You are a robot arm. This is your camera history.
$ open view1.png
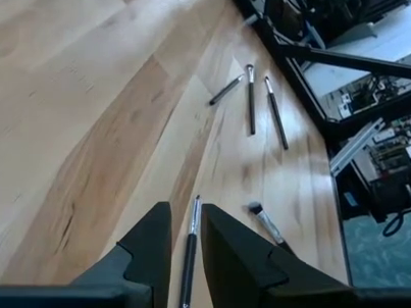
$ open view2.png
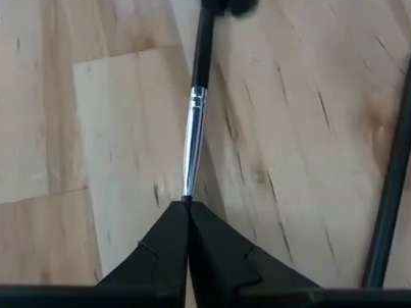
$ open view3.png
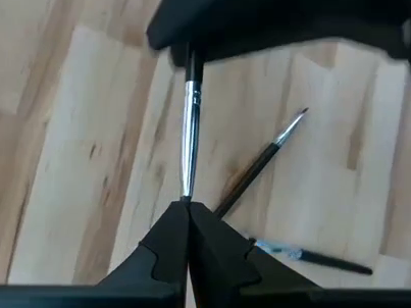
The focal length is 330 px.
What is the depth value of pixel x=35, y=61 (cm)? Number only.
13.8

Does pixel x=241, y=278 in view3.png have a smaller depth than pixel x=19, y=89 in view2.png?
Yep

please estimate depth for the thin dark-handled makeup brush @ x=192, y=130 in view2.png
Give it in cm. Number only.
11.6

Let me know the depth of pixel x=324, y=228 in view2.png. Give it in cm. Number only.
11.1

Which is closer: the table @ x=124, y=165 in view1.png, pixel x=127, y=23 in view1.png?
table @ x=124, y=165 in view1.png

